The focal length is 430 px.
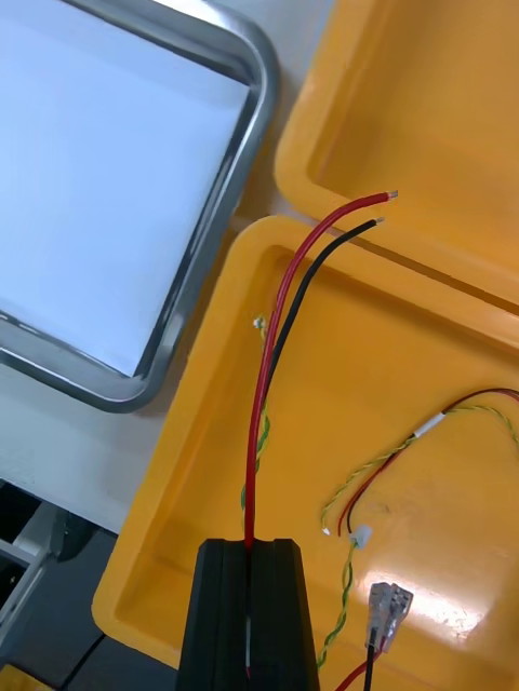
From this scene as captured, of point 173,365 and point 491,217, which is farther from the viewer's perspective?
point 173,365

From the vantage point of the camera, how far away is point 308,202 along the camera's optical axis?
0.212 metres

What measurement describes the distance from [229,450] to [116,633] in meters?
0.146

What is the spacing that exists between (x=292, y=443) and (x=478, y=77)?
0.257 meters

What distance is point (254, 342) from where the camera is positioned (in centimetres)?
29.9

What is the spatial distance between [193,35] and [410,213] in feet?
0.552

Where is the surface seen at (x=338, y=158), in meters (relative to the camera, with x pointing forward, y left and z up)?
(0.265, -0.055, 0.117)

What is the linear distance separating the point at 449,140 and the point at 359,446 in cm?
20.6

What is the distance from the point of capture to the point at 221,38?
240 millimetres

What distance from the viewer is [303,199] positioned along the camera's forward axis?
0.212 meters

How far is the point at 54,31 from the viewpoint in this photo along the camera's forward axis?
0.269 meters

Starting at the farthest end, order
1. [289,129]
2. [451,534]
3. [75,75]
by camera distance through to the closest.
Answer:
1. [451,534]
2. [75,75]
3. [289,129]

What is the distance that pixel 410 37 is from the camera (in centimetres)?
24.4

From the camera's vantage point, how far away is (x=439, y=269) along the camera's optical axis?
21.2 centimetres

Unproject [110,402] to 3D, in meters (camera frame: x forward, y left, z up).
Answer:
(0.291, 0.095, -0.039)

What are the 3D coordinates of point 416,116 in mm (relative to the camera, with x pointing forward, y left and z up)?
(253, -100, 137)

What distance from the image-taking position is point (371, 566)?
0.326 metres

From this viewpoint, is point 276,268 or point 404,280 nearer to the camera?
point 404,280

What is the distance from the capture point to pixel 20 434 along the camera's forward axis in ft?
1.146

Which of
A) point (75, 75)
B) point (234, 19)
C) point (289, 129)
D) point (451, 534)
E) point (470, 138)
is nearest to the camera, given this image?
point (289, 129)

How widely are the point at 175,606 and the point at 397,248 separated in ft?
0.974

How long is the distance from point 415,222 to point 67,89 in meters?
0.241
